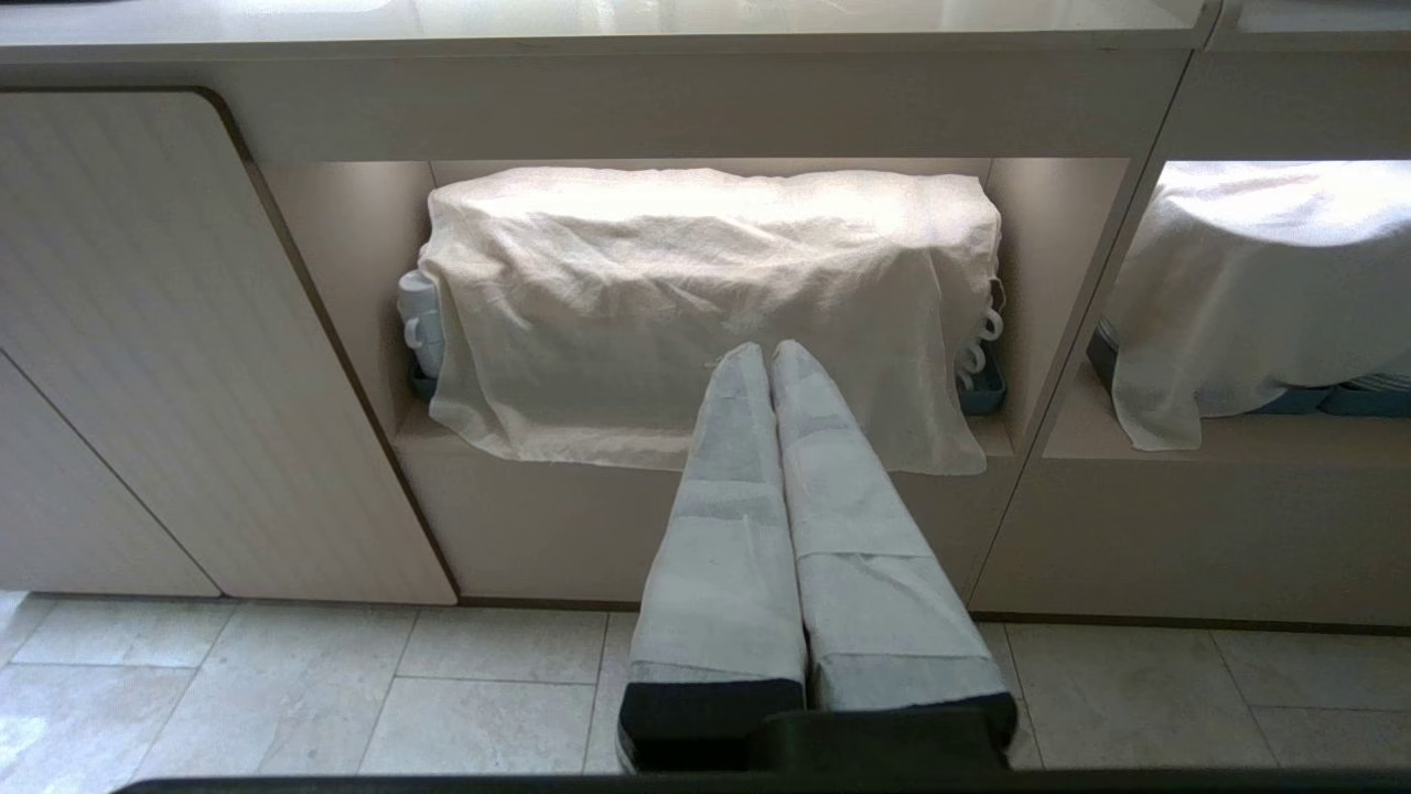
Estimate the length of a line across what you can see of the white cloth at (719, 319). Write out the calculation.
Physical size ≈ 67.2 cm
Edges: (443, 315), (982, 323)
Size in the image = √((982 - 443)² + (323 - 315)²) = 539 px
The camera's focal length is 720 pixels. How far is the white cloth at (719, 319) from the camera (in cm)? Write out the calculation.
Distance from the camera = focal length · physical size / size in the image = 720 · 67.2 / 539 = 89.8 cm
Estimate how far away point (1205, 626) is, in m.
1.159
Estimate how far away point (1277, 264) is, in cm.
80.7
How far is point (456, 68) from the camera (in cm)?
59.4
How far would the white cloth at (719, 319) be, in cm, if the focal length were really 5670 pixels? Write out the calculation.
Distance from the camera = focal length · physical size / size in the image = 5670 · 67.2 / 539 = 706.9 cm
